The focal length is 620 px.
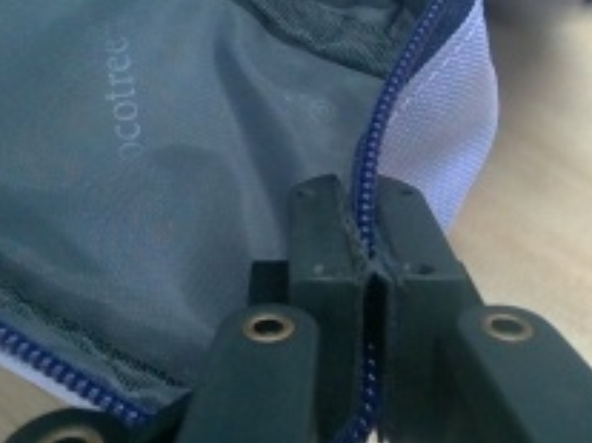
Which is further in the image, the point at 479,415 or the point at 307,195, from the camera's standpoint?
the point at 307,195

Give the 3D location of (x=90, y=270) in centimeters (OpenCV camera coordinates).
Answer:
(-4.0, 0.9, 12.1)

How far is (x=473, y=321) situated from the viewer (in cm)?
7.1

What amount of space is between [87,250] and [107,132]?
0.113 ft

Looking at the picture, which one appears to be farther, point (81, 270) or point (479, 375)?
point (81, 270)

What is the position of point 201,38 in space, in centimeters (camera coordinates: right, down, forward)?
(-2.5, -5.0, 16.6)

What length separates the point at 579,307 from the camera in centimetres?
15.6

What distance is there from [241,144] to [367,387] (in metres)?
0.078

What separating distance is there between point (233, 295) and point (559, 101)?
0.129 metres

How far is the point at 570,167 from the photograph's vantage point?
177mm

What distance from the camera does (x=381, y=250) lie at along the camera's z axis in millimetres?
84

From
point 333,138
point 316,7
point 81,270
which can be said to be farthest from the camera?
point 316,7

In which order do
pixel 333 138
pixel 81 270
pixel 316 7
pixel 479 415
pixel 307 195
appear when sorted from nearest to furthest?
pixel 479 415
pixel 307 195
pixel 81 270
pixel 333 138
pixel 316 7

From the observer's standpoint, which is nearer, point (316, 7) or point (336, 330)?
point (336, 330)

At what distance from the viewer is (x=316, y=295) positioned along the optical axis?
0.077 metres

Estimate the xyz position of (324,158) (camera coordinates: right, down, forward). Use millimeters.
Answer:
(6, -14, 139)

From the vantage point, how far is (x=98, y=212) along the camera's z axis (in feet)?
0.428

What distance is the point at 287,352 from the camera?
0.067 meters

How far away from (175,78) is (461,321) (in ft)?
0.367

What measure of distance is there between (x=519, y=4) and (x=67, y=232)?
15.9 centimetres

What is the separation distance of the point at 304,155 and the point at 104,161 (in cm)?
4.5

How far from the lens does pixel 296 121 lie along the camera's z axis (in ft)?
0.486

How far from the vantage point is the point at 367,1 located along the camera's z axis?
16.9 centimetres
